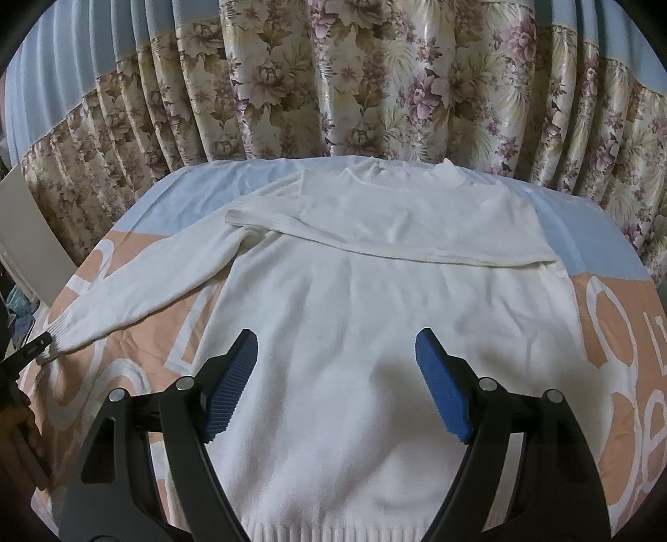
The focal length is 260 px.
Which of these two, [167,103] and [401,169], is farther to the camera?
[167,103]

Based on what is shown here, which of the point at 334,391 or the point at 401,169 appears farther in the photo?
the point at 401,169

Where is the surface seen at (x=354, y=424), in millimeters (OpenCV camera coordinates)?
(13, 103, 145)

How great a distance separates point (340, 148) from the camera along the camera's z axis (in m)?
0.628

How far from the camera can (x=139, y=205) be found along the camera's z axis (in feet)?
1.311

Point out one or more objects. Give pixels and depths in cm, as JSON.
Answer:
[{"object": "white knit sweater", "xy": [375, 300], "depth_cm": 22.5}, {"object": "chest", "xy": [375, 225], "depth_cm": 29.5}]

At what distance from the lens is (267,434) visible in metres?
0.146

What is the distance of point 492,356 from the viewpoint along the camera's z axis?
0.163 m

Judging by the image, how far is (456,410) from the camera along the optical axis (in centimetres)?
6.6

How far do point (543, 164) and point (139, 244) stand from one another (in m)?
0.875

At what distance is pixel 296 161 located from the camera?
44.3cm

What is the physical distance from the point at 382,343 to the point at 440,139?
52.0cm

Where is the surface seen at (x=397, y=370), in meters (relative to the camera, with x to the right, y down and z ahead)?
(0.047, 0.076, 0.175)

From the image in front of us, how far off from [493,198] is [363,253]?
0.231 metres

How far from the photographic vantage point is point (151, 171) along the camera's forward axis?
692mm

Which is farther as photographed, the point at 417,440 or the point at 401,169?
the point at 401,169

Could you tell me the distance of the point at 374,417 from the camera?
0.481 ft

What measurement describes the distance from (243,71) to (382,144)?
42.4 centimetres
